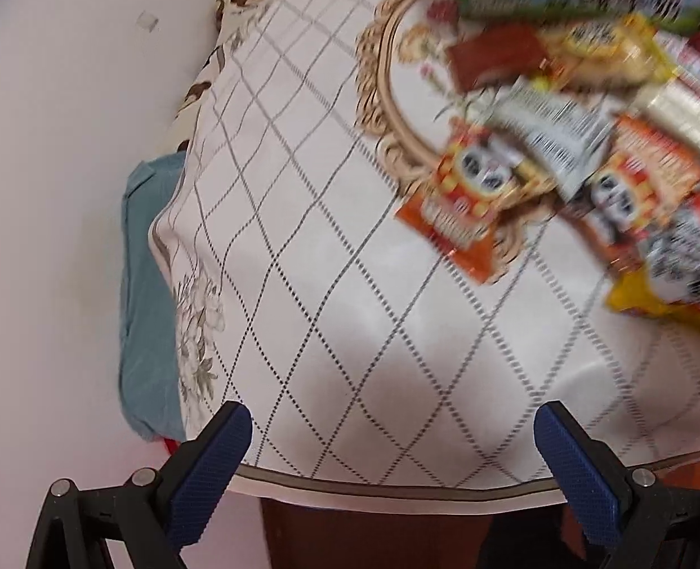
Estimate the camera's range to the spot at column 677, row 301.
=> about 14.0 cm
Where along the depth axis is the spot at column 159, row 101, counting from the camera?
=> about 86.6 cm
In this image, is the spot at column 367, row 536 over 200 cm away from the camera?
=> no
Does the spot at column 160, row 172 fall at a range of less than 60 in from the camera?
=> yes
